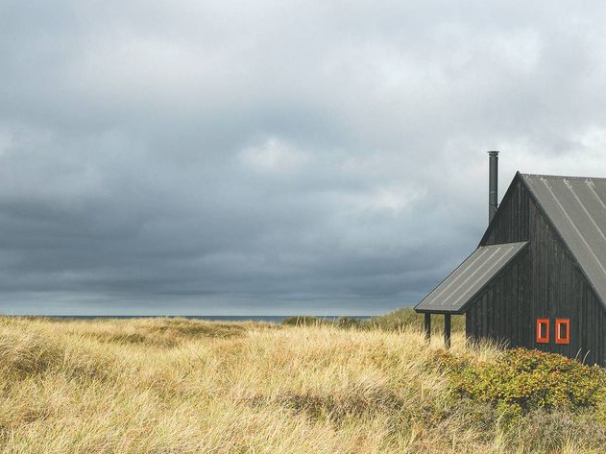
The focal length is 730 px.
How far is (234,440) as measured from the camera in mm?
8829

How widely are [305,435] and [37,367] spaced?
7414 mm

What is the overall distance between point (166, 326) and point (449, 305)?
1826 centimetres

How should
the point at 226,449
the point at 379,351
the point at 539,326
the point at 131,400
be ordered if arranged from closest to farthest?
the point at 226,449
the point at 131,400
the point at 379,351
the point at 539,326

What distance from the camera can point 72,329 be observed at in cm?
3024

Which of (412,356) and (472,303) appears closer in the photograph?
(412,356)

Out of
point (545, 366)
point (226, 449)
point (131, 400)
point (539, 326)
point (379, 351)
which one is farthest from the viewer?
point (539, 326)

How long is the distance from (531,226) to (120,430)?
54.6 feet

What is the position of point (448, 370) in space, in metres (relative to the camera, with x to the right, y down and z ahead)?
(3.14, 3.10, 15.42)

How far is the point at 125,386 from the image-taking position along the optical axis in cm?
1353

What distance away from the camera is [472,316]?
22.4 metres

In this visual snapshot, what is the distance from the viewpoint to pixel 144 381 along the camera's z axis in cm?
1449

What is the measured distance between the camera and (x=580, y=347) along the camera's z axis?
1942 cm

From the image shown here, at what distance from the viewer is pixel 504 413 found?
1277 centimetres

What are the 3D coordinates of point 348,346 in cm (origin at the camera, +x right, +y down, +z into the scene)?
(109, 288, 1745)

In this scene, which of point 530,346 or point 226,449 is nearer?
point 226,449

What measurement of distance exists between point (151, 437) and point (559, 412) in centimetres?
783

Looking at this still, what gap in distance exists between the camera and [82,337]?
80.7ft

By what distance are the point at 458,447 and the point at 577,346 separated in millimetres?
10627

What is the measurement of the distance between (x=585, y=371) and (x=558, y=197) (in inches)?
370

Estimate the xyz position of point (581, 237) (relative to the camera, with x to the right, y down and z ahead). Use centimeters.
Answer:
(828, 31, 2086)

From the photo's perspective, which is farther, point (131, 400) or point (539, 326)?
point (539, 326)

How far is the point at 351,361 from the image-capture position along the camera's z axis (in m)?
16.0
